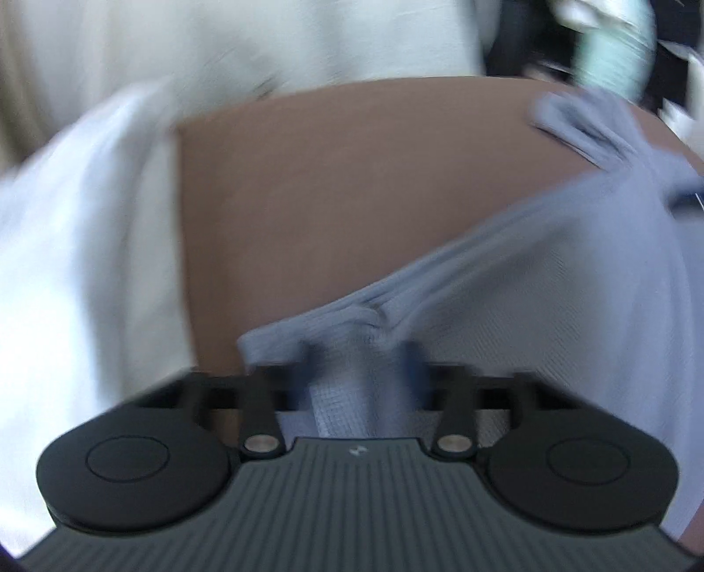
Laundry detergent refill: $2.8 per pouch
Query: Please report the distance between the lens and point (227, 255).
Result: Roughly 22.2 centimetres
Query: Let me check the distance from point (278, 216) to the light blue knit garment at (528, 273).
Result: Roughly 18.5 centimetres
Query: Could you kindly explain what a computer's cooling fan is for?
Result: A cooling fan moves air through the computer to carry heat away from its parts.
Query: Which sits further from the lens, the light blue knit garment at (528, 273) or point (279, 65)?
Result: Point (279, 65)
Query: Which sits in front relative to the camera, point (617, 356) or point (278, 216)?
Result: Point (617, 356)
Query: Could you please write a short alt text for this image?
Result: A robot gripper's view of a greyish-blue garment lying on a brown surface beside white fabric.
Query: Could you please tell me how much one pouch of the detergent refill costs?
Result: One pouch of the detergent refill costs $2.8.
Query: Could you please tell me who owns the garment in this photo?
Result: Can't tell from the photo.
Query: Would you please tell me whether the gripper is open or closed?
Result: The gripper is open, with a gap between its two fingers.
